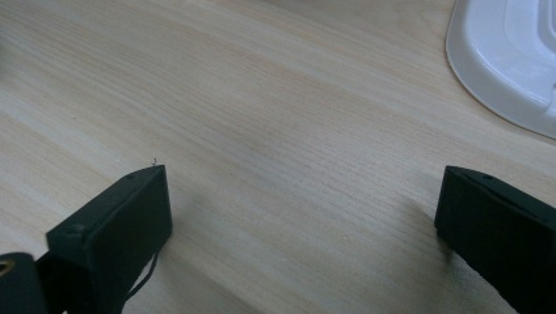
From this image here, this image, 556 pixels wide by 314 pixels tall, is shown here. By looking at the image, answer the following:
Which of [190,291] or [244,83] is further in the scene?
[244,83]

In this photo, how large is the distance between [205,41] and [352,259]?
117 mm

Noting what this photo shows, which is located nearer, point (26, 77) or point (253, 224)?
point (253, 224)

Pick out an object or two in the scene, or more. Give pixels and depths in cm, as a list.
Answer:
- white lid (505, 59): 11.6 cm

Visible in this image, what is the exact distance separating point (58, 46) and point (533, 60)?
0.694 feet

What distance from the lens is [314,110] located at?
0.119 meters

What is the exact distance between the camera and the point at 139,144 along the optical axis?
0.366ft

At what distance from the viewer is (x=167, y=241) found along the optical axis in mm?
95

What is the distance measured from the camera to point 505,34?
123 millimetres

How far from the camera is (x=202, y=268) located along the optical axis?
0.297ft

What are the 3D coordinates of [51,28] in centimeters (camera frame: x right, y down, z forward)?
(-11.4, -6.5, 14.3)

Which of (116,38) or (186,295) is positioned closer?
(186,295)

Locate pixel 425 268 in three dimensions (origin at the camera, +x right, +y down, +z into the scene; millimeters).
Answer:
(47, 36, 91)

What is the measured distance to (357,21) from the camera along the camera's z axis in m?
0.145

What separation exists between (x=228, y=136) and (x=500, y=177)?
0.341 feet

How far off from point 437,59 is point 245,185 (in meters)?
0.107

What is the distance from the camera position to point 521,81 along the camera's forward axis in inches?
4.34

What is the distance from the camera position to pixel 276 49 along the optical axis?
136 mm
